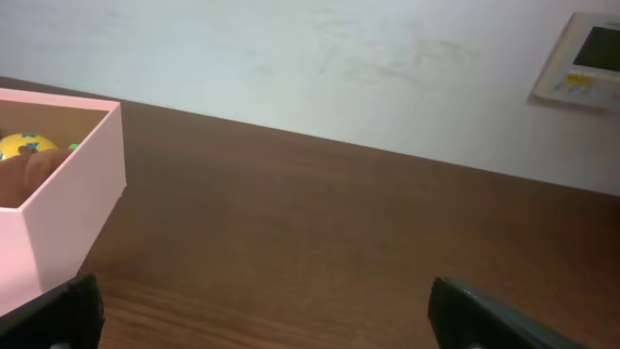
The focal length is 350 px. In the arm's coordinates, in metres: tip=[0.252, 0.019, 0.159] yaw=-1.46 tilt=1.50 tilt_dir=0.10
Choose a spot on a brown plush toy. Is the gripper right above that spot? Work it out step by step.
Brown plush toy: at (2, 186)
Spot straight below the gripper: below the image
Gap right in the image ~ -0.197 m
Gap up in the image ~ 0.162 m
Image right, in the arm's axes = (cos(yaw), sin(yaw)) = (cos(-1.46), sin(-1.46)) = (0.111, -0.994)
Image up, in the arm's axes = (-sin(yaw), cos(yaw)) = (0.994, 0.111)
Move = gap right * image right + gap up * image up = -0.197 * (0.111, -0.994) + 0.162 * (0.994, 0.111) = (0.139, 0.214) m
Target = tip + move = (0.252, 0.019) + (0.139, 0.214) = (0.391, 0.233) m
Distance to move = sqrt(0.139**2 + 0.214**2) = 0.255 m
Lined up (within 0.02 m)? 0.255 >= 0.02, so no
